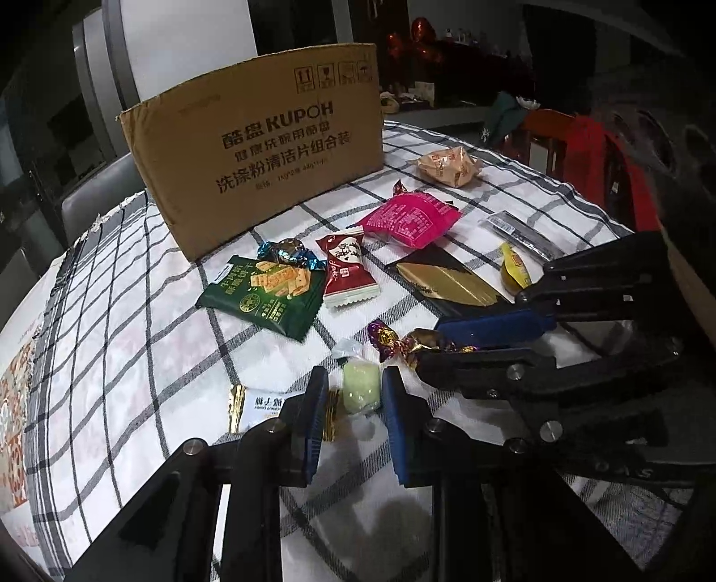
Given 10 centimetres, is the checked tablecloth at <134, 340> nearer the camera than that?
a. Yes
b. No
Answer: b
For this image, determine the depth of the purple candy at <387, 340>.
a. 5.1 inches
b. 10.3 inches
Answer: a
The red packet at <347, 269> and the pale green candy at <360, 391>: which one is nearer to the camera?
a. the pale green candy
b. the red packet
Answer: a
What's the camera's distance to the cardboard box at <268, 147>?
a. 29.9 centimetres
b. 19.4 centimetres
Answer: b
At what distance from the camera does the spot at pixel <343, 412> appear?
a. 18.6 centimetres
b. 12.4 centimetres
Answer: b
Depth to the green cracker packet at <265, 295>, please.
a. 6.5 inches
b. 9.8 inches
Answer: a
